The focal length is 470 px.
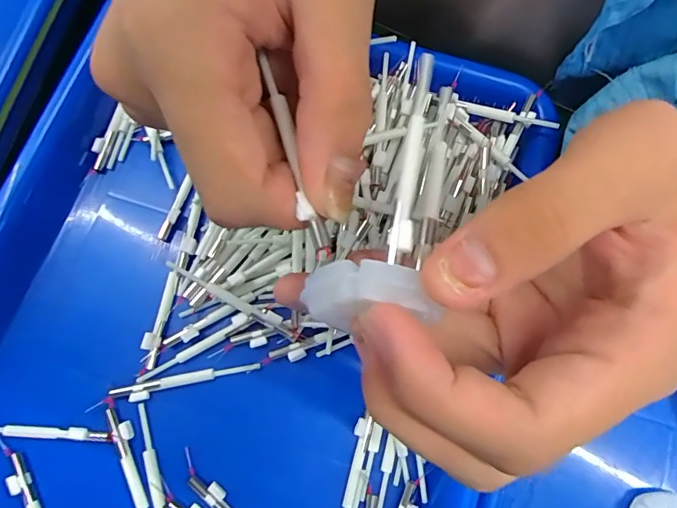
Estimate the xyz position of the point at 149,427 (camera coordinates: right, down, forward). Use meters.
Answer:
(-0.088, 0.081, 0.222)

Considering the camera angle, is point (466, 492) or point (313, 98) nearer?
point (313, 98)

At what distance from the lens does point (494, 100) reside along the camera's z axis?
0.247 m

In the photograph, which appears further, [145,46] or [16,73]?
[16,73]

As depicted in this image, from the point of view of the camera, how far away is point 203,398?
225 mm

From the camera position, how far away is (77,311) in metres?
0.241

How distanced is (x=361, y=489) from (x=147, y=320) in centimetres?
13.1

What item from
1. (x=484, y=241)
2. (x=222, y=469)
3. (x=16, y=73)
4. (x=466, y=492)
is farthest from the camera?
(x=16, y=73)

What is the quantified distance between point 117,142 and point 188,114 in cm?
16.7

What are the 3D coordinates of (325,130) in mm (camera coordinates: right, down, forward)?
(-3, -32, 123)

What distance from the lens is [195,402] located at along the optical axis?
0.225 m

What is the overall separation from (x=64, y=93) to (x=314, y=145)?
0.183 metres

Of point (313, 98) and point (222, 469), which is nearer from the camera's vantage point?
point (313, 98)

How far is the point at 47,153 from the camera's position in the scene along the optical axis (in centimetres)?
23.8

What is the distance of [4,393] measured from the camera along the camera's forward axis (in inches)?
8.86

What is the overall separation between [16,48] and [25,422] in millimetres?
181

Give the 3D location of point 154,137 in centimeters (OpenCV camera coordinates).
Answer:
(-9.6, -6.1, 24.8)

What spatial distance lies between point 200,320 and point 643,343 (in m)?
0.189

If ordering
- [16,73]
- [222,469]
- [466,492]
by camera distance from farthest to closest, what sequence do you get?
[16,73] > [222,469] > [466,492]

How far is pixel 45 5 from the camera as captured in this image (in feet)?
0.813

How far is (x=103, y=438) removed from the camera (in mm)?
218

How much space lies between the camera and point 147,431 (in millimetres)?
221

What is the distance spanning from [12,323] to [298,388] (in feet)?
0.467
